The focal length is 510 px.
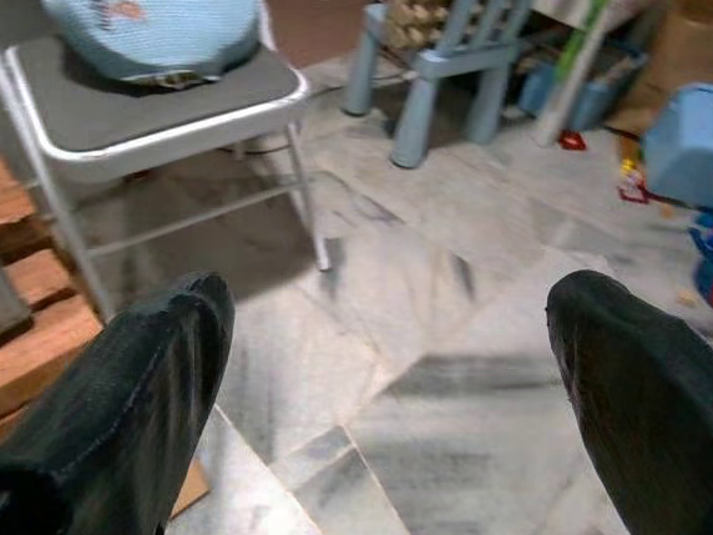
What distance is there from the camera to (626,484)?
0.08 m

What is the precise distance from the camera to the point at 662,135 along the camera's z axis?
3.967ft

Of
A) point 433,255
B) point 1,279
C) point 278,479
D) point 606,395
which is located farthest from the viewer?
point 433,255

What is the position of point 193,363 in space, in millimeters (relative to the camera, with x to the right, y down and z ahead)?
(-26, 15, 80)

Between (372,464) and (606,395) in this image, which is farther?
(372,464)

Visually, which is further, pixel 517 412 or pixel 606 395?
pixel 517 412

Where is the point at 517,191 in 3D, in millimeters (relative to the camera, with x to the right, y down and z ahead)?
(391, -185, 1237)

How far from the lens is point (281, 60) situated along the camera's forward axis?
765 mm

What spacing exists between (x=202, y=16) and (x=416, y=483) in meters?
0.74

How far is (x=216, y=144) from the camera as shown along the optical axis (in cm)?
66.9

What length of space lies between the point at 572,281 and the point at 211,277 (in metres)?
0.07

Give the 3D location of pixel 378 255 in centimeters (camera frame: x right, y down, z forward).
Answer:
(4.5, -2.6, 106.9)

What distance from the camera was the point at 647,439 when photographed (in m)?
0.07

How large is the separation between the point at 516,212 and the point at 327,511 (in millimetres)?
775

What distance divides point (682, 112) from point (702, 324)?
0.47 meters

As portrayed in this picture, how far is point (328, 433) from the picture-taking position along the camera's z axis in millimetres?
828

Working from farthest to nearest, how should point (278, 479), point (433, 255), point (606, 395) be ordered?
point (433, 255) > point (278, 479) > point (606, 395)

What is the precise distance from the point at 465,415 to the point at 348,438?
0.20 meters

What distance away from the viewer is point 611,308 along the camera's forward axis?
3.22 inches

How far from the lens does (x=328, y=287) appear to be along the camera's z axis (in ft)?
3.29

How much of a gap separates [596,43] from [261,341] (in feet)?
3.25

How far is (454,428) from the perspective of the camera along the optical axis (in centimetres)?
85.1
